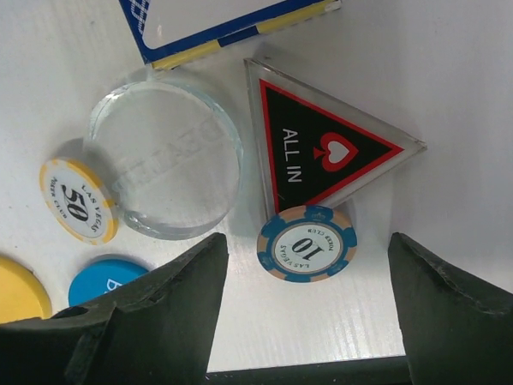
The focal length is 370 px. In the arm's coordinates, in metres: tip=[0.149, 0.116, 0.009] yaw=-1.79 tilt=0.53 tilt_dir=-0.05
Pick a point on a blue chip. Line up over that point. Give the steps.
Blue chip: pixel (307, 237)
Where the gripper would land: (308, 239)
Offset right in the picture ≈ 0.000 m
Offset up in the picture ≈ 0.004 m
Picture right, in the arm's axes = (cos(yaw), sin(yaw)) = (cos(-1.79), sin(-1.79)) = (-0.217, -0.976)
Picture up, in the arm's axes = (-sin(yaw), cos(yaw)) = (0.976, -0.217)
Move = offset right × picture right + offset up × picture up = 0.000 × (-0.217, -0.976) + 0.004 × (0.976, -0.217) = (0.004, -0.001) m
New position = tip + move = (0.149, 0.116) + (0.004, -0.001) = (0.153, 0.115) m
Distance to move = √(0.004² + (-0.001)²) = 0.004 m
Lined up already (within 0.02 m)? 0.004 < 0.02, so yes
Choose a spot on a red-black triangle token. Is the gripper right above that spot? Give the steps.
Red-black triangle token: pixel (328, 149)
Where the gripper would land: (308, 239)
Offset right in the picture ≈ 0.007 m
Offset up in the picture ≈ 0.036 m
Picture right, in the arm's axes = (cos(yaw), sin(yaw)) = (cos(-1.79), sin(-1.79)) = (-0.217, -0.976)
Picture up, in the arm's axes = (-sin(yaw), cos(yaw)) = (0.976, -0.217)
Move = offset right × picture right + offset up × picture up = 0.007 × (-0.217, -0.976) + 0.036 × (0.976, -0.217) = (0.034, -0.015) m
New position = tip + move = (0.149, 0.116) + (0.034, -0.015) = (0.183, 0.101) m
Distance to move = √(0.034² + (-0.015)²) = 0.037 m
Lined up (within 0.02 m)? 0.037 ≥ 0.02, so no
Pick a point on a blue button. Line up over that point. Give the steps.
Blue button: pixel (108, 273)
Where the gripper would land: (308, 239)
Offset right in the picture ≈ -0.092 m
Offset up in the picture ≈ -0.025 m
Picture right, in the arm's axes = (cos(yaw), sin(yaw)) = (cos(-1.79), sin(-1.79)) = (-0.217, -0.976)
Picture up, in the arm's axes = (-sin(yaw), cos(yaw)) = (0.976, -0.217)
Move = offset right × picture right + offset up × picture up = -0.092 × (-0.217, -0.976) + (-0.025) × (0.976, -0.217) = (-0.004, 0.095) m
New position = tip + move = (0.149, 0.116) + (-0.004, 0.095) = (0.145, 0.211) m
Distance to move = √((-0.004)² + 0.095²) = 0.095 m
Lined up already (within 0.02 m)? 0.095 ≥ 0.02, so no
